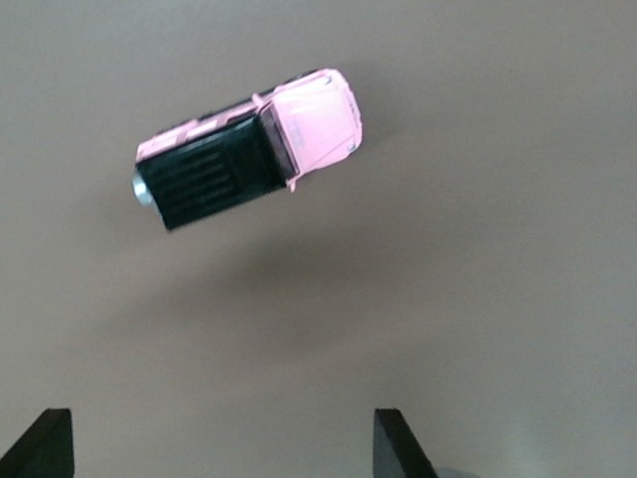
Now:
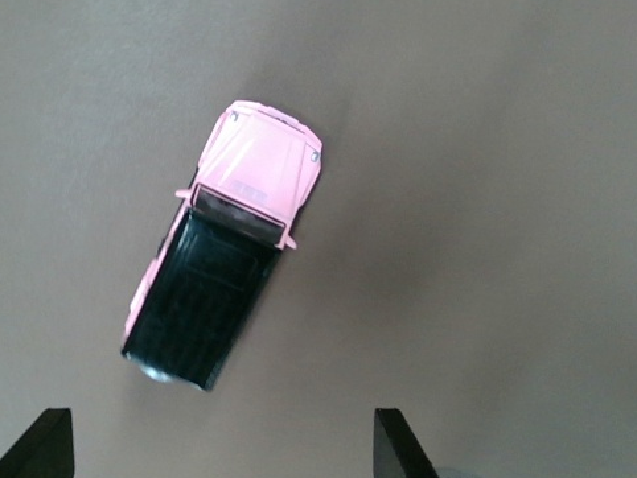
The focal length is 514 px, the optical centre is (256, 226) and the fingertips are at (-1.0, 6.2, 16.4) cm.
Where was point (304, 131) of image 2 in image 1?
[358, 126]
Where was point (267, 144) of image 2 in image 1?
[332, 115]
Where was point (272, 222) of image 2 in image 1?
[293, 164]
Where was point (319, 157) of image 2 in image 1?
[352, 149]
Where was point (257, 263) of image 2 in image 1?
[266, 180]
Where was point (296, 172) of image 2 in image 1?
[333, 147]
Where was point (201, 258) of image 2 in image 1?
[238, 149]
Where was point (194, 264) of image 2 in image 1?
[230, 149]
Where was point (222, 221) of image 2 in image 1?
[269, 137]
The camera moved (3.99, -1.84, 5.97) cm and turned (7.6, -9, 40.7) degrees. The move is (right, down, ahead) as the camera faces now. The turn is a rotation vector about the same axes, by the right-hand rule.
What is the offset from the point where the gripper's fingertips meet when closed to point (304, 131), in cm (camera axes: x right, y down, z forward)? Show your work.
Match in image 1: (358, 126)
Lens distortion: small
With the camera's turn undone = (358, 126) rotated by (-7.6, 9, -40.7) degrees = (366, 118)
Shift in x = 366 - 304 = 62 px
Pixels from centre = 366 - 256 = 110 px
Depth = (focal length × move right - pixels from centre × move ahead) / shift = (514 × 3.99 - 110 × 5.97) / 62 = (2050.86 - 656.7) / 62 = 1394.16 / 62 = 22.5 cm
Right of the camera = (x - centre x) × depth / focal length = (304 - 256) × 22.5 / 514 = 2.1 cm
Down from the camera = (y - centre y) × depth / focal length = (131 - 226) × 22.5 / 514 = -4.2 cm
Offset = (right, down, depth) - fingertips = (2.1, -4.2, 22.5) - (-1.0, 6.2, 16.4) = (3.1, -10.4, 6.1) cm
Between the fingers? no
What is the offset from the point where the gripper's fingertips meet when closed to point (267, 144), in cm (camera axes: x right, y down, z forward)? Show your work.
Match in image 1: (332, 115)
Lens distortion: small
With the camera's turn undone = (332, 115) rotated by (-7.6, 9, -40.7) degrees = (339, 128)
Shift in x = 339 - 267 = 72 px
Pixels from centre = 339 - 256 = 83 px
Depth = (focal length × move right - pixels from centre × move ahead) / shift = (514 × 3.99 - 83 × 5.97) / 72 = (2050.86 - 495.51) / 72 = 1555.35 / 72 = 21.6 cm
Right of the camera = (x - centre x) × depth / focal length = (267 - 256) × 21.6 / 514 = 0.5 cm
Down from the camera = (y - centre y) × depth / focal length = (144 - 226) × 21.6 / 514 = -3.4 cm
Offset = (right, down, depth) - fingertips = (0.5, -3.4, 21.6) - (-1.0, 6.2, 16.4) = (1.5, -9.6, 5.2) cm
Between the fingers? no
